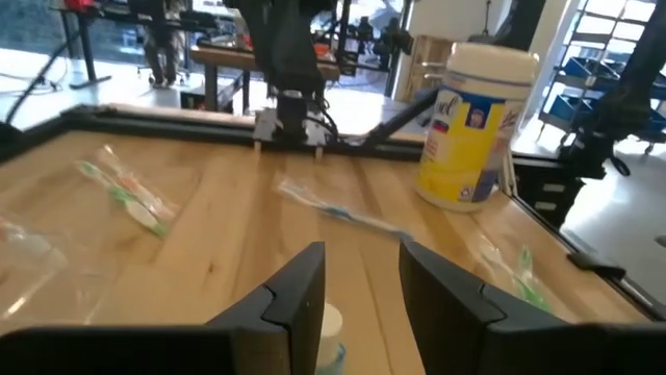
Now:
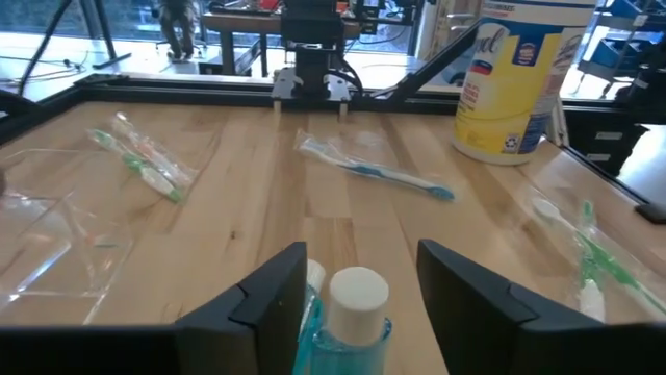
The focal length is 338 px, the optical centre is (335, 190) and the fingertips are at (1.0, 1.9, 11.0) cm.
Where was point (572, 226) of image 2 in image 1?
[511, 270]
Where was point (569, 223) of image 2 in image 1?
[509, 268]
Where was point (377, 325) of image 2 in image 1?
[333, 348]
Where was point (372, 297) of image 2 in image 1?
[330, 326]
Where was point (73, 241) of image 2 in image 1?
[58, 269]
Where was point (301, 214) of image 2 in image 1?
[275, 251]
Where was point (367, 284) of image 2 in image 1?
[328, 317]
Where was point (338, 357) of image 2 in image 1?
out of view
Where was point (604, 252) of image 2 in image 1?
[533, 294]
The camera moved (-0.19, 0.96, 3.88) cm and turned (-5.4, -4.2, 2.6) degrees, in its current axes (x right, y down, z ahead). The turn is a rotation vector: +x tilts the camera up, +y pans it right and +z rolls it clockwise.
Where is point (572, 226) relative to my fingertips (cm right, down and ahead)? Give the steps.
Match in image 1: (511, 270)
Lens distortion: small
Corrected for the turn = (511, 270) rotated by (5.4, 4.2, -2.6) degrees = (543, 231)
Parallax in x = 543 − 572 = -29 px
Pixels from centre = 543 − 335 = 208 px
Depth = (focal length × move right − pixels from centre × move ahead) / parallax = (338 × (-0.19) − 208 × 3.88) / (-29) = (-64.22 − 807.04) / (-29) = -871.26 / (-29) = 30.0 cm
Right of the camera ≈ 21.4 cm
Down from the camera ≈ 3.2 cm
Offset = (right, down, depth) − fingertips = (21.4, 3.2, 30.0) − (1.0, 1.9, 11.0) = (20.4, 1.3, 19.0) cm
Between the fingers? no
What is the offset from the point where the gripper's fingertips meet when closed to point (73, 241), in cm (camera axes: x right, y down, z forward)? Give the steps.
Match in image 1: (58, 269)
Lens distortion: small
Corrected for the turn = (58, 269) rotated by (5.4, 4.2, -2.6) degrees = (104, 244)
Parallax in x = 104 − 73 = 31 px
Pixels from centre = 104 − 335 = -231 px
Depth = (focal length × move right − pixels from centre × move ahead) / parallax = (338 × (-0.19) − (-231) × 3.88) / 31 = (-64.22 − (-896.28)) / 31 = 832.06 / 31 = 26.8 cm
Right of the camera ≈ -21.0 cm
Down from the camera ≈ 4.0 cm
Offset = (right, down, depth) − fingertips = (-21.0, 4.0, 26.8) − (1.0, 1.9, 11.0) = (-22.0, 2.1, 15.8) cm
Between the fingers? no
